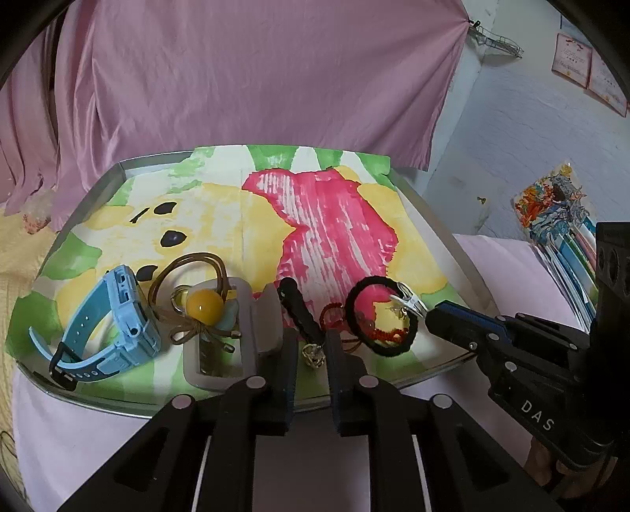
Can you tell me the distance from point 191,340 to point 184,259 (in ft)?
0.245

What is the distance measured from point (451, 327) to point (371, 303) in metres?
0.062

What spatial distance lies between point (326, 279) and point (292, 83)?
78.4cm

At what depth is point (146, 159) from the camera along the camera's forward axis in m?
0.207

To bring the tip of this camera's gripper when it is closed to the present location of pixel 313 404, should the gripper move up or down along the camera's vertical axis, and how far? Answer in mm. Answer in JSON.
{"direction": "down", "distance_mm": 23}

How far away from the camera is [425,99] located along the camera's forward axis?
0.741 metres

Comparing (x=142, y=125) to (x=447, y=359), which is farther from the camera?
(x=142, y=125)

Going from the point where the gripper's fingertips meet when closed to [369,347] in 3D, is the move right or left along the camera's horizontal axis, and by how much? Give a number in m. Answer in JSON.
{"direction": "right", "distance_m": 0.037}

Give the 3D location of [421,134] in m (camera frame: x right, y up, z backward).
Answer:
(0.502, 0.636, -0.887)

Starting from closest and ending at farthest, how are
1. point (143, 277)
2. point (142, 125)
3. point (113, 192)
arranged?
point (143, 277), point (113, 192), point (142, 125)

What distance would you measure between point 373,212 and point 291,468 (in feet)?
0.788

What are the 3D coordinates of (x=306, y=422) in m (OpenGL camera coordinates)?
(-0.003, -0.080, -0.115)

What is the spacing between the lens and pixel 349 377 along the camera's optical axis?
0.083 m

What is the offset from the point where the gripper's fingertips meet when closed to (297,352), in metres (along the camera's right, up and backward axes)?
(-0.006, 0.002, 0.032)

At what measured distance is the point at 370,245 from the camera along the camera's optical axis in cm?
21.9

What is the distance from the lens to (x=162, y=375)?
109mm

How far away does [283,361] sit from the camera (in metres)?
0.090

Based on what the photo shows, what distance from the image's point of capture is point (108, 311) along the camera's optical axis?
11.2cm

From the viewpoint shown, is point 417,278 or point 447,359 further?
point 417,278

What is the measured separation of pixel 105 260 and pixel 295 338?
17.1cm

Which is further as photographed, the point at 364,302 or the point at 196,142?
the point at 196,142

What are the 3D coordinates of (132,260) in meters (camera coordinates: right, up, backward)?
(-0.141, 0.011, -0.153)

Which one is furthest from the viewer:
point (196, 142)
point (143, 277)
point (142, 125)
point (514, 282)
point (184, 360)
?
point (196, 142)

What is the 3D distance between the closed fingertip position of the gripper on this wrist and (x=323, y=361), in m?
0.019

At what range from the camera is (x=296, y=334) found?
107 mm

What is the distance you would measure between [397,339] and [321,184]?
7.08 inches

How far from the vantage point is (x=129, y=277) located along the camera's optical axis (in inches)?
3.94
